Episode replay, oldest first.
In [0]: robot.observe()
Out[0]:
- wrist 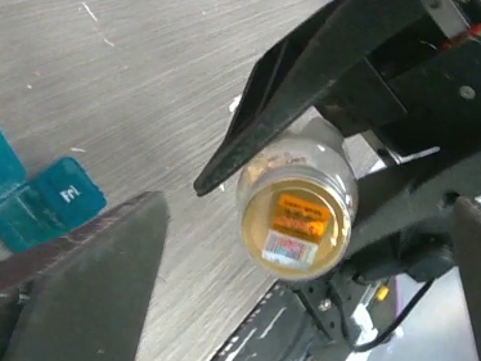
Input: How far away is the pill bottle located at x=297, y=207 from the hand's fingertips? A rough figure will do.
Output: 24 millimeters
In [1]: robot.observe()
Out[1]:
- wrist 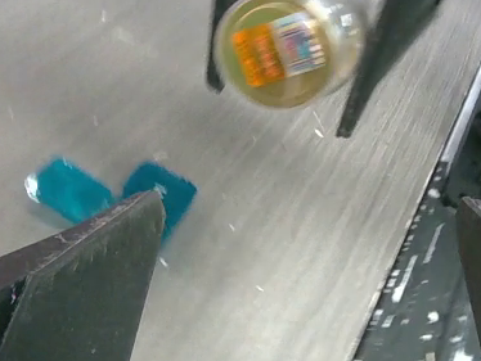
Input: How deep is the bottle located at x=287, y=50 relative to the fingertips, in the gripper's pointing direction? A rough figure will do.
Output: 42 millimeters
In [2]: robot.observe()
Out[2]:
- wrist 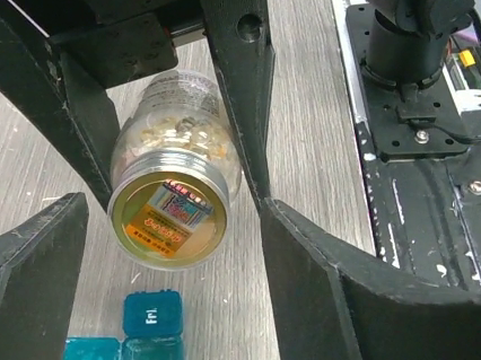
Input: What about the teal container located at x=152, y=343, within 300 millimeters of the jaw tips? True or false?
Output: true
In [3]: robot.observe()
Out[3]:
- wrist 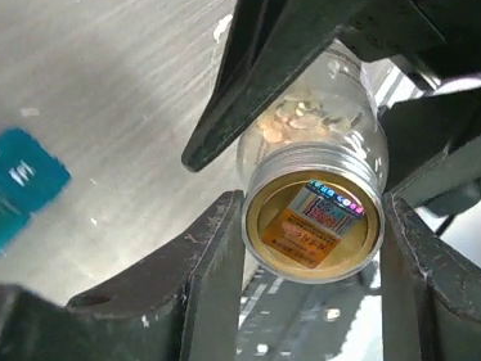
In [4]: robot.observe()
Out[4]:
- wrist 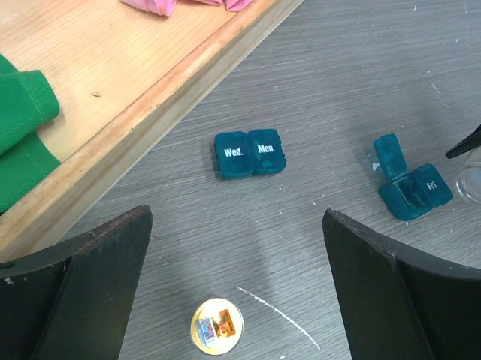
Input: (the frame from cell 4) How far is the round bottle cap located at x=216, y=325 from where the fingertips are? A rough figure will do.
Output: 103 millimeters
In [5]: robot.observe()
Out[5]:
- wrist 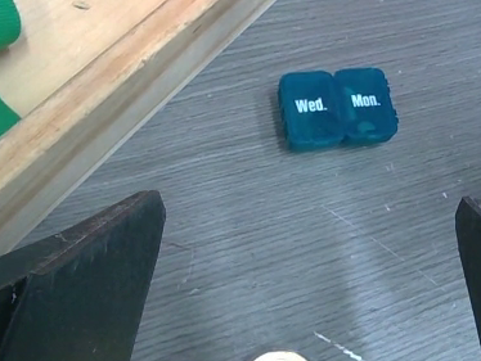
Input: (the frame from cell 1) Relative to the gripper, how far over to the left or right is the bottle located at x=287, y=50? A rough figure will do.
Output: 7 millimeters to the left
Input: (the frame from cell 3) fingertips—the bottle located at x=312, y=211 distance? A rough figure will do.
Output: 14 millimeters
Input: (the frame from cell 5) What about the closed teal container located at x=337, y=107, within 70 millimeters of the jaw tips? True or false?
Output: false
